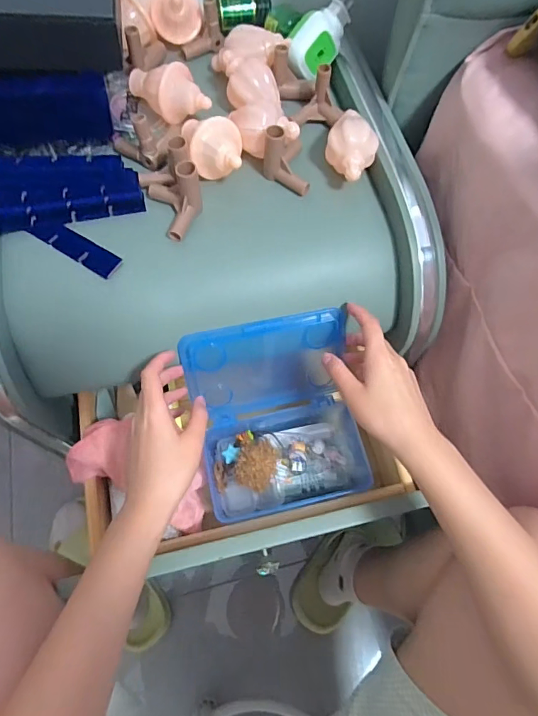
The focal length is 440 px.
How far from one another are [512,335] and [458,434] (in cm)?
14.1

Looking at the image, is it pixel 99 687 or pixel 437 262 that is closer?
pixel 99 687

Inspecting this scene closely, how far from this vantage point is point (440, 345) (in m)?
0.50

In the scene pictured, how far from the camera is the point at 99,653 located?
11.35 inches

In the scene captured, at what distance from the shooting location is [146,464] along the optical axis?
350 mm

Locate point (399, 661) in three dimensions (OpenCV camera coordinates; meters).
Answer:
(0.119, 0.278, 0.407)

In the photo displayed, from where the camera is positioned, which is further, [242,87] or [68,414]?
[68,414]

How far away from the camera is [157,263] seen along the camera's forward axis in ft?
1.37

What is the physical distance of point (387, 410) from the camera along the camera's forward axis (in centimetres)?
36.0

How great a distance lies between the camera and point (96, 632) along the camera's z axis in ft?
0.95

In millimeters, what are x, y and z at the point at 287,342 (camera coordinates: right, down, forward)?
(19, -16, 457)

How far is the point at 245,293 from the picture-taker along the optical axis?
0.45 metres

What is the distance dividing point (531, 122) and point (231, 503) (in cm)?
45.6

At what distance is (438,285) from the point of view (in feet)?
1.43

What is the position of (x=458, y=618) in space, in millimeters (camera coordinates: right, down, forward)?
(157, 217, 370)

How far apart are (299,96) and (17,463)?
73.0cm

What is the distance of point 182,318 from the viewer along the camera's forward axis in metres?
0.44

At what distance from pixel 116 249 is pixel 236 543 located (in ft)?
0.96

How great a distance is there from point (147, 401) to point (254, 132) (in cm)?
27.5

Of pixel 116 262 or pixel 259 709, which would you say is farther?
pixel 259 709

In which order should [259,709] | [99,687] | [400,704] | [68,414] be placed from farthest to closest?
[259,709] > [68,414] > [400,704] > [99,687]

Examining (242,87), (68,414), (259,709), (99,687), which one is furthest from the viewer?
(259,709)

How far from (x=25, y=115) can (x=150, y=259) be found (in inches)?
7.16
